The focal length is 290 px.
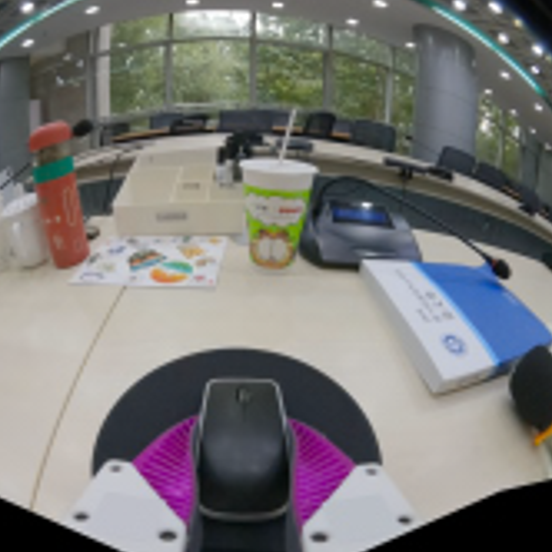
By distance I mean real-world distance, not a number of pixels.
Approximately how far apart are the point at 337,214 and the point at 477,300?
0.814 ft

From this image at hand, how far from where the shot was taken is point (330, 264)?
396mm

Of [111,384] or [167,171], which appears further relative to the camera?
[167,171]

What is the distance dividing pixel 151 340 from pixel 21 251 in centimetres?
30.2

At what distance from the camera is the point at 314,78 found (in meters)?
4.287

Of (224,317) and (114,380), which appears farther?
(224,317)

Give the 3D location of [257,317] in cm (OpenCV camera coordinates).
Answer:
(-1.9, 4.3, 30.3)

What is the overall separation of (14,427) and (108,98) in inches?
220.22

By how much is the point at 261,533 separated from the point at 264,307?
0.230 meters

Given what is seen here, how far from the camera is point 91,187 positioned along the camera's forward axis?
2.046 metres

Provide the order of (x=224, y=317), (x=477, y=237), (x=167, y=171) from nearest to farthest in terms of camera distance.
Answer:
(x=224, y=317) < (x=167, y=171) < (x=477, y=237)

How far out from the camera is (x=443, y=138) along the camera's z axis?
303.8 cm

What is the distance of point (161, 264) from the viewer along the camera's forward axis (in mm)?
377

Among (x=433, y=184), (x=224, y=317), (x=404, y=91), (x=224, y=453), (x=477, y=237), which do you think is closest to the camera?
(x=224, y=453)

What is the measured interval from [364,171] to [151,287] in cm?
144.5

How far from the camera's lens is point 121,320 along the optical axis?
278 millimetres

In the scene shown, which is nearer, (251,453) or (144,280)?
(251,453)

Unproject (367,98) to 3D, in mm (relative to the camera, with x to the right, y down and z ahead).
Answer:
(1826, -3438, 4566)

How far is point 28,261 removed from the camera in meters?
0.337

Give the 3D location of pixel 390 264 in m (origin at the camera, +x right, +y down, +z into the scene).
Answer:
(0.162, -0.020, 0.389)

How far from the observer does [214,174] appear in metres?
0.478

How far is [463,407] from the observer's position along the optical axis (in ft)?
0.710

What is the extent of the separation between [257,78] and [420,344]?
5317 millimetres
